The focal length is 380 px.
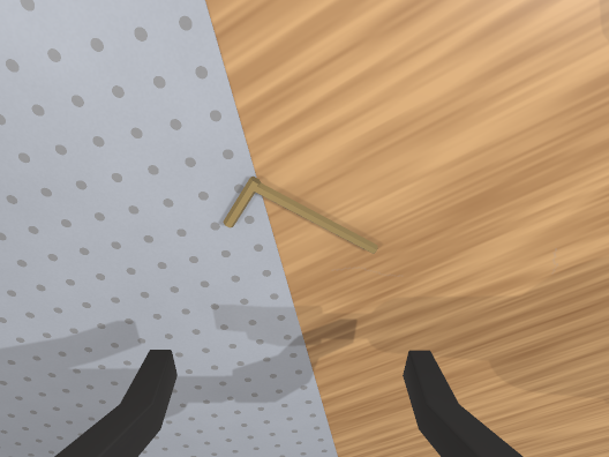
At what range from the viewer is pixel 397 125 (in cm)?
9.2

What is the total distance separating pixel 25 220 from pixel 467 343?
0.483 ft

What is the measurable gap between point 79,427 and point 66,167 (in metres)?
0.123

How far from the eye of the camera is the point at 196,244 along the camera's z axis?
4.27 inches

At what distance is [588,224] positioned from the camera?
11.2cm

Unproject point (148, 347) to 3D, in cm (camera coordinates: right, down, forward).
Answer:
(-5.5, 4.2, 13.2)

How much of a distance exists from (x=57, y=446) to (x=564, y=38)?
0.757ft

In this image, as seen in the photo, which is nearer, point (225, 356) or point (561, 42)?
point (561, 42)

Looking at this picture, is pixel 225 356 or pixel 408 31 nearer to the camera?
pixel 408 31

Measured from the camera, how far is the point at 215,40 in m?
0.080

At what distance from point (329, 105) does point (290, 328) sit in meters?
0.076

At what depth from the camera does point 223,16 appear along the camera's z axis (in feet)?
0.254

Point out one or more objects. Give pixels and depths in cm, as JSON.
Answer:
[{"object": "hex key", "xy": [294, 208], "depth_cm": 10.0}]

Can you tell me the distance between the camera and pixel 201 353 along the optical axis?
0.135m

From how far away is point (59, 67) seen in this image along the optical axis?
0.081 meters

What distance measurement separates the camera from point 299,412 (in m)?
0.158

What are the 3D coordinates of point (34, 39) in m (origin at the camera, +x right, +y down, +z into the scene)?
(-0.057, -0.040, 0.078)
